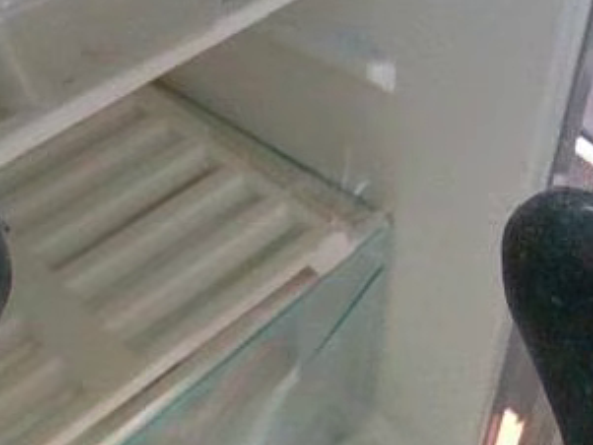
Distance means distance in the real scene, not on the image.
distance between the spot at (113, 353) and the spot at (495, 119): 21.9 cm
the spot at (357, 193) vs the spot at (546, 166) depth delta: 9.5 cm
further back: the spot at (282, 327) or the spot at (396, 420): The spot at (396, 420)
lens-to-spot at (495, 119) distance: 38.2 cm
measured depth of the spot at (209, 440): 46.7 cm
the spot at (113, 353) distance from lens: 40.0 cm
